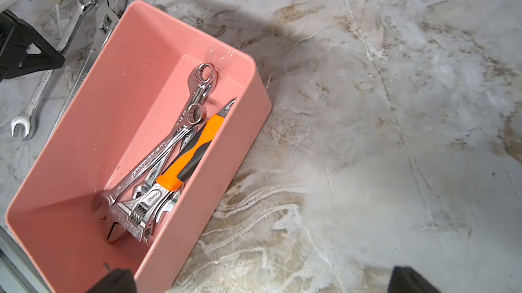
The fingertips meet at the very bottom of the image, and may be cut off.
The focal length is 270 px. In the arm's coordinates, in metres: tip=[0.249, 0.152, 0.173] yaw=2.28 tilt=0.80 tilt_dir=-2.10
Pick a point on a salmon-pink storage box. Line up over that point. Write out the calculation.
Salmon-pink storage box: at (131, 99)
Going straight down, the gripper lands at: (323, 240)
Offset right in the picture ≈ -0.199 m
Offset up in the picture ≈ 0.135 m
Picture right, in the arm's axes = (cos(yaw), sin(yaw)) = (cos(2.28), sin(2.28)) = (-0.651, 0.759)
Picture up, in the arm's axes = (-sin(yaw), cos(yaw)) = (-0.759, -0.651)
Move = offset right · picture right + offset up · picture up = -0.199 · (-0.651, 0.759) + 0.135 · (-0.759, -0.651) = (0.027, -0.239) m
Goal = tip + move = (0.249, 0.152) + (0.027, -0.239) = (0.276, -0.087) m
Length of the move = √(0.027² + (-0.239)²) = 0.241 m
Lined up before the move (within 0.02 m)? 0.241 ≥ 0.02, so no
